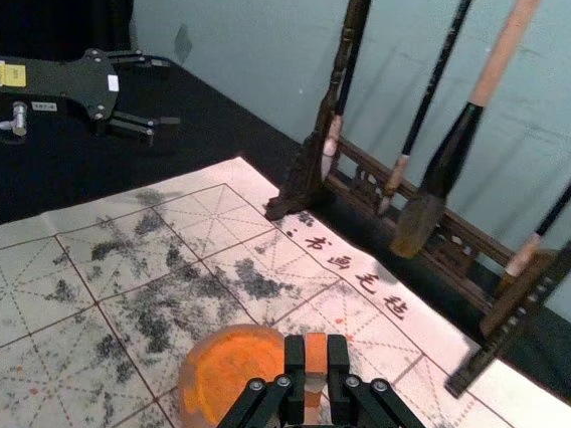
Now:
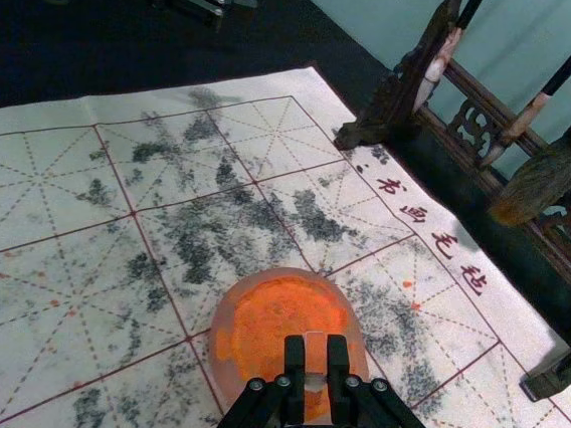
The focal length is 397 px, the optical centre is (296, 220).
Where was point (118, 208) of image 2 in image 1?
[82, 301]
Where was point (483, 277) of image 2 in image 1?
[403, 304]
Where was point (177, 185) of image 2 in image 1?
[133, 273]
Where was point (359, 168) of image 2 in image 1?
[289, 233]
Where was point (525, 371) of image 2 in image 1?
[447, 374]
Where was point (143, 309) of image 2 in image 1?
[113, 382]
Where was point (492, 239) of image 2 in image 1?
[403, 271]
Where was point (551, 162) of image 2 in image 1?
[418, 203]
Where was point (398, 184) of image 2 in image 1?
[324, 240]
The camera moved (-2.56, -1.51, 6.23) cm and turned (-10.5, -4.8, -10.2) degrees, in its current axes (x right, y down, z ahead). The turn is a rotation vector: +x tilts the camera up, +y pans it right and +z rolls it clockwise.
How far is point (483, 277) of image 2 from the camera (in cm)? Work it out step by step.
Same point in image 1: (403, 304)
Lens distortion: small
With the camera's turn undone = (403, 304) rotated by (10.5, 4.8, 10.2) degrees = (426, 252)
Shift in x = 426 − 483 = -57 px
Pixels from centre = 426 − 296 = 130 px
Depth = (focal length × move right − pixels from centre × move ahead) ÷ shift = (397 × (-2.56) − 130 × 6.23) ÷ (-57) = (-1016.32 − 809.9) ÷ (-57) = -1826.22 ÷ (-57) = 32.0 cm
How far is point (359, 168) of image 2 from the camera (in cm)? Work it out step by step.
Same point in image 1: (289, 233)
Lens distortion: small
With the camera's turn undone = (289, 233) rotated by (10.5, 4.8, 10.2) degrees = (327, 162)
Shift in x = 327 − 359 = -32 px
Pixels from centre = 327 − 296 = 31 px
Depth = (focal length × move right − pixels from centre × move ahead) ÷ shift = (397 × (-2.56) − 31 × 6.23) ÷ (-32) = (-1016.32 − 193.13) ÷ (-32) = -1209.45 ÷ (-32) = 37.8 cm
